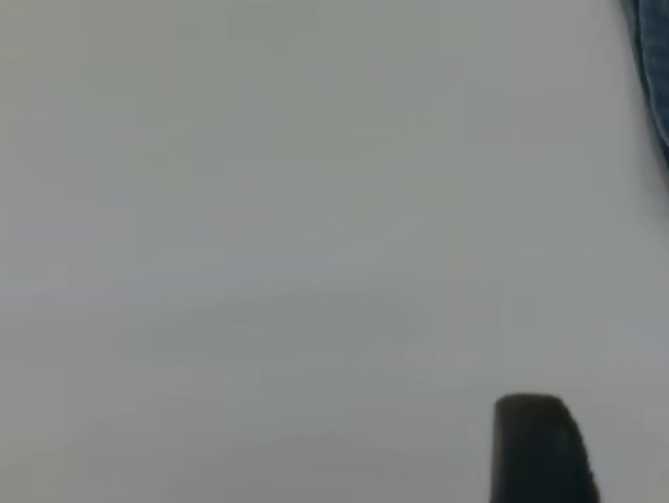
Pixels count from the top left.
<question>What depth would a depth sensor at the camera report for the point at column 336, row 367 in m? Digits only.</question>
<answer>0.479</answer>
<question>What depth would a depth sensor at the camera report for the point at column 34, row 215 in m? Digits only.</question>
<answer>0.527</answer>
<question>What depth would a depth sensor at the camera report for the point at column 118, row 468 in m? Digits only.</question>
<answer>0.455</answer>
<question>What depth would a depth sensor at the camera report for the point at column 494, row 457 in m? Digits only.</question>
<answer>0.455</answer>
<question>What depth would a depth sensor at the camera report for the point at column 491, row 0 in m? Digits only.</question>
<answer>0.602</answer>
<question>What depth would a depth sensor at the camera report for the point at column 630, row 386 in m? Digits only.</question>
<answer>0.472</answer>
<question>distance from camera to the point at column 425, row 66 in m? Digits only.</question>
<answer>0.576</answer>
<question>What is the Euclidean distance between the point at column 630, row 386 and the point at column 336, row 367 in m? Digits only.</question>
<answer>0.122</answer>
